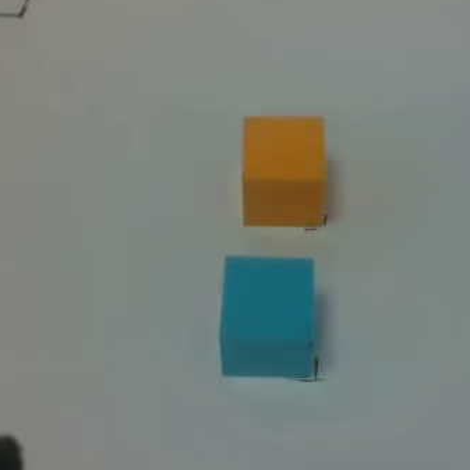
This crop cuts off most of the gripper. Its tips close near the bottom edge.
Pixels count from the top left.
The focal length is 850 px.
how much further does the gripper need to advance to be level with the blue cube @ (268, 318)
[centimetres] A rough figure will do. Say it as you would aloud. twenty-three centimetres
